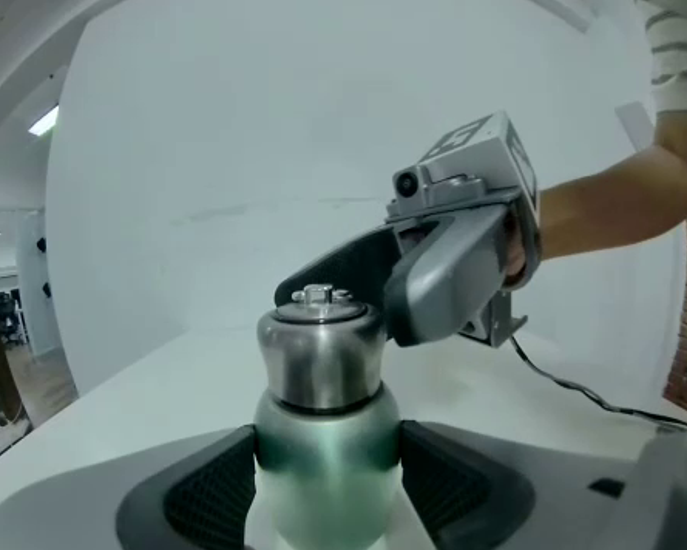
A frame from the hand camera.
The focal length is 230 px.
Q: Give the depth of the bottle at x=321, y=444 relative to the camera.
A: It's 5.9cm away.
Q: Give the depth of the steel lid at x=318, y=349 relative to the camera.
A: It's 6.2cm away.
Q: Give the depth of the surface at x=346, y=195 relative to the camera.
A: It's 53.5cm away.
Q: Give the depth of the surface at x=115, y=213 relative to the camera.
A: It's 47.4cm away.
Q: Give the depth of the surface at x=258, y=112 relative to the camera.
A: It's 50.4cm away.
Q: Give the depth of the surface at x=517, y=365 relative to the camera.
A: It's 34.2cm away.
